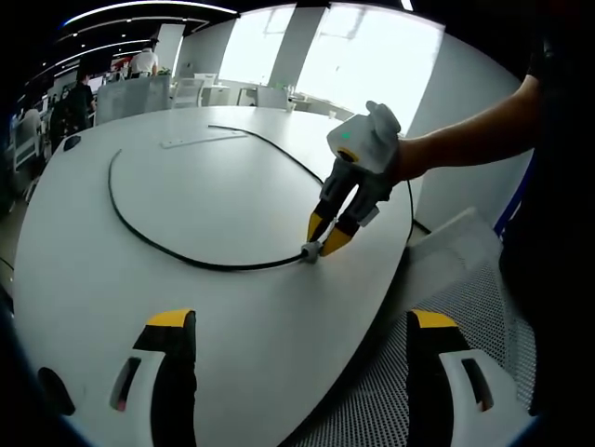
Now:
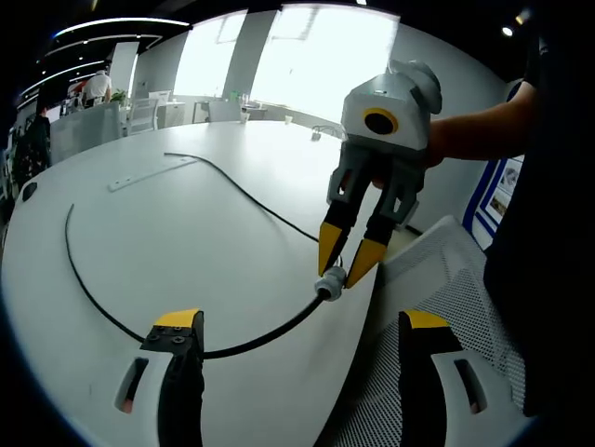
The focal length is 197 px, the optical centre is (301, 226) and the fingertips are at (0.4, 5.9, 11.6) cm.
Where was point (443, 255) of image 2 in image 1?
[465, 247]
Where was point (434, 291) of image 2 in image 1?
[454, 278]
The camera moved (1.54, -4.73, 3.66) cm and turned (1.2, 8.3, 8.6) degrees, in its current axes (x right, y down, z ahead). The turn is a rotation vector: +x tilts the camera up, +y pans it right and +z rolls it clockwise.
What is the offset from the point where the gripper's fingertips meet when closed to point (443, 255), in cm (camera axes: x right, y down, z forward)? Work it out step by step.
In image 1: (465, 247)
Lens distortion: too large to triangulate
Depth ≈ 24.5 cm
Right of the camera ≈ 22.1 cm
Down from the camera ≈ 4.6 cm
From the fingertips = (right, down, depth) − fingertips = (22.1, 4.6, 24.5) − (0.4, 5.9, 11.6) = (21.7, -1.3, 12.9) cm
If I closed now, would that point be between the fingertips? no
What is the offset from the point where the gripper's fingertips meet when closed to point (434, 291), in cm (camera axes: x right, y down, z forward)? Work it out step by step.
In image 1: (454, 278)
Lens distortion: too large to triangulate
Depth ≈ 22.2 cm
Right of the camera ≈ 18.9 cm
Down from the camera ≈ 9.2 cm
From the fingertips = (right, down, depth) − fingertips = (18.9, 9.2, 22.2) − (0.4, 5.9, 11.6) = (18.5, 3.3, 10.6) cm
If I closed now, would that point be between the fingertips? no
